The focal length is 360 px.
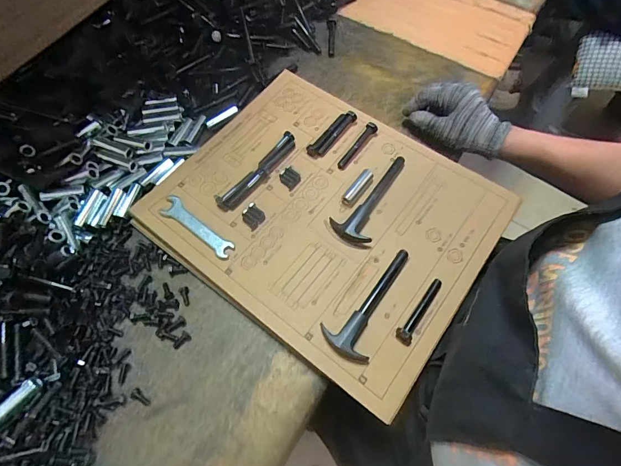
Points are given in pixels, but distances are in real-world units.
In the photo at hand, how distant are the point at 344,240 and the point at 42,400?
32.4 cm

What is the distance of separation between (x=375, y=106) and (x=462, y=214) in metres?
0.200

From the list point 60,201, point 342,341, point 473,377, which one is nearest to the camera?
point 473,377

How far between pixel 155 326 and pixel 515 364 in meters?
0.343

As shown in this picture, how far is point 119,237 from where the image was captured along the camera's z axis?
437 mm

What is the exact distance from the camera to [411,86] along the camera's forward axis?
1.660ft

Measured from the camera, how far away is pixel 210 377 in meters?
0.379

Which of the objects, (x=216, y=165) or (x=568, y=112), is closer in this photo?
(x=216, y=165)

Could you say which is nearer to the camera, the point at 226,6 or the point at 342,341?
the point at 342,341

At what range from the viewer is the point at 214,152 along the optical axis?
45.9cm

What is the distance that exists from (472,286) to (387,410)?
154 millimetres

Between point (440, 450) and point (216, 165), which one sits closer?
point (440, 450)

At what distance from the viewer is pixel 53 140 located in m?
0.450

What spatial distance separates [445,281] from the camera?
0.379 metres

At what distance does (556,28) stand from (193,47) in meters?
1.109

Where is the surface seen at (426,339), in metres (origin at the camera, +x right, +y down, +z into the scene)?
(0.119, 0.109, 0.360)

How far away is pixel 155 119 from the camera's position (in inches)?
18.78

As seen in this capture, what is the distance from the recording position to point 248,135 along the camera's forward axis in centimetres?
46.5

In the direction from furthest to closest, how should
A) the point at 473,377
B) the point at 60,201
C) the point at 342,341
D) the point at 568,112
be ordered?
the point at 568,112 → the point at 60,201 → the point at 342,341 → the point at 473,377

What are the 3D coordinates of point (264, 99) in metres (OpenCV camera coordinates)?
(-0.062, -0.180, 0.486)

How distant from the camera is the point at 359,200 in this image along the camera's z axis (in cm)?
41.9

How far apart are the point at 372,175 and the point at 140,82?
0.335 metres

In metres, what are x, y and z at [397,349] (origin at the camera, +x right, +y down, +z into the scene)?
(0.088, 0.117, 0.357)
